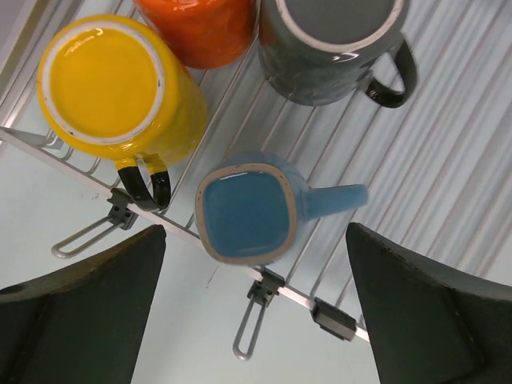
If you widened the canvas to add room next to the handle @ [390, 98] on the side away from the yellow cup, which edge would you extend, right or left?
[A] right
[B] left
A
If the light blue mug stays put and the handle is nudged sideways toward it, is the handle nudged left or right?
[A] right
[B] left
B
With y pointing up, when moving the mouse from the light blue mug to the yellow cup, is the vertical offset negative or positive?
[A] positive
[B] negative
A
If this photo were converted to a disparity image with closer points shown lighter, which would be lighter, the light blue mug or the handle?
[A] the handle
[B] the light blue mug
B
From the camera's view, which way should the gripper move to reach the yellow cup: left or right?
[A] left
[B] right
A
